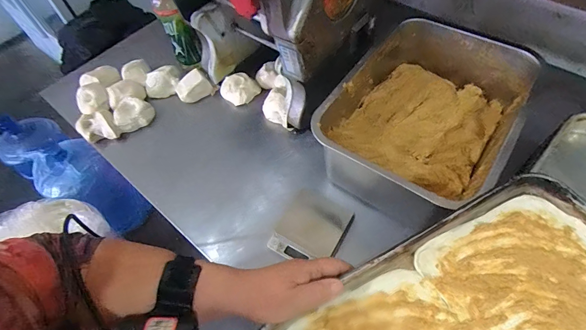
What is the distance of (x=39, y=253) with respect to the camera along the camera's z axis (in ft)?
1.011

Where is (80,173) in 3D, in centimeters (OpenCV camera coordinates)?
(-74.8, 3.0, 116.4)

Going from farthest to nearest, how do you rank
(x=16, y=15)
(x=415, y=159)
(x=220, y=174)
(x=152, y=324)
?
(x=16, y=15) > (x=220, y=174) > (x=415, y=159) > (x=152, y=324)

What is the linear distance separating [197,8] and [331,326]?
0.570 meters

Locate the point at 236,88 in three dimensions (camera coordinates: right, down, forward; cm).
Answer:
(-12.4, -16.8, 72.4)

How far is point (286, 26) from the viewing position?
44.9cm

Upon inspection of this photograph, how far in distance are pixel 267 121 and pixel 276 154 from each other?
7.5 cm

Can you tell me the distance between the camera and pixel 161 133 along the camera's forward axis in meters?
0.733

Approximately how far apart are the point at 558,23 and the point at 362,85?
50.2 cm

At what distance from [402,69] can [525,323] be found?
1.610 feet

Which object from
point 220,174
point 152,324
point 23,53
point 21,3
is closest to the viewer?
point 152,324

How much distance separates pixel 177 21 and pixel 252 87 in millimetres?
196

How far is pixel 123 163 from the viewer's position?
2.381 feet

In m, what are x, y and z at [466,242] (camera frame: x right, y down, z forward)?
(0.198, 0.089, 0.377)

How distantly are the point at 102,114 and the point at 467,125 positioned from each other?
71.9cm

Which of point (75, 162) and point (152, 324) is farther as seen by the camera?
point (75, 162)

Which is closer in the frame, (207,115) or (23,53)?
(207,115)

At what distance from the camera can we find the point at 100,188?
1.174m

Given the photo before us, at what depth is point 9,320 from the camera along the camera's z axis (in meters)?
0.237

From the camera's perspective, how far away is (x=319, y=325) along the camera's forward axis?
0.344m

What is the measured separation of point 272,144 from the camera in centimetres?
70.3

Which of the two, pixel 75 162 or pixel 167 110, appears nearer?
pixel 167 110

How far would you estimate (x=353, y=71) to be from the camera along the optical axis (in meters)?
0.558
